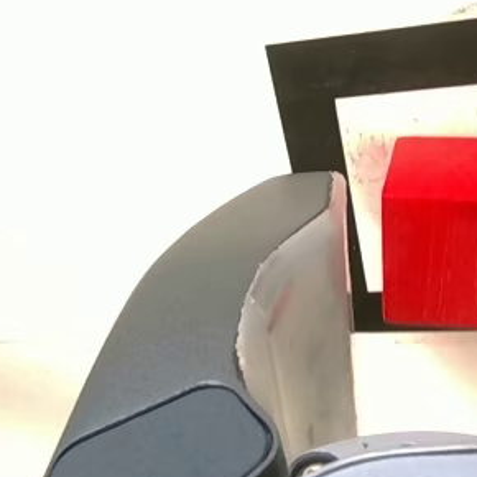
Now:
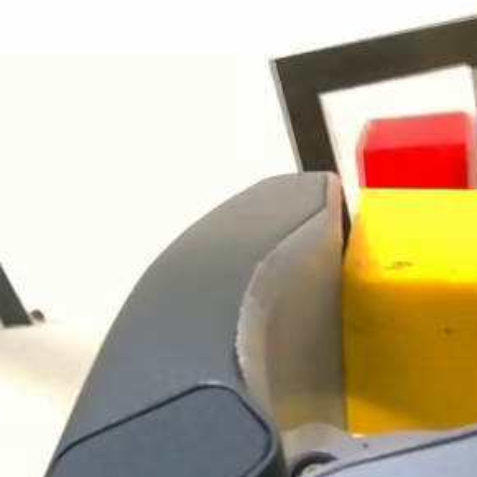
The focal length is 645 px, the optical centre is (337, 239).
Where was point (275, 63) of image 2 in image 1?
[272, 51]
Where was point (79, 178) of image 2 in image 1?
[10, 175]
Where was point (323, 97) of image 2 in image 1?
[339, 103]
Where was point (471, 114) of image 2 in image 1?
out of view
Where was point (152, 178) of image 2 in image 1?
[103, 185]
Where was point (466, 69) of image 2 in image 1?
out of view
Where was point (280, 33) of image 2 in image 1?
[284, 8]
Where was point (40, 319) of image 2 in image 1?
out of view
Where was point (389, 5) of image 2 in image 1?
out of view
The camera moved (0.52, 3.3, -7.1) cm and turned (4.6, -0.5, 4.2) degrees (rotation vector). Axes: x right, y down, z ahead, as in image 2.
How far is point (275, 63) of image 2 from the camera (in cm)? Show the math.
Same point in image 1: (272, 51)
Lens distortion: small
Without the rotation = (272, 51) rotated by (-4.6, 0.5, -4.2) degrees = (267, 111)
Shift in y = 111 - 63 = 48 px
Pixels from centre = 111 - 239 = -128 px
Depth = (focal length × move down - pixels from centre × move ahead) / shift = (645 × 3.3 - (-128) × (-7.1)) / 48 = (2128.5 - 908.8) / 48 = 1219.7 / 48 = 25.4 cm
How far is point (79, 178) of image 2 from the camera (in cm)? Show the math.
Same point in image 1: (10, 175)
Lens distortion: small
Without the rotation = (10, 175) rotated by (-4.6, 0.5, -4.2) degrees = (16, 251)
Shift in y = 251 - 178 = 73 px
Pixels from centre = 251 - 239 = 12 px
Depth = (focal length × move down - pixels from centre × move ahead) / shift = (645 × 3.3 - 12 × (-7.1)) / 73 = (2128.5 - (-85.2)) / 73 = 2213.7 / 73 = 30.3 cm
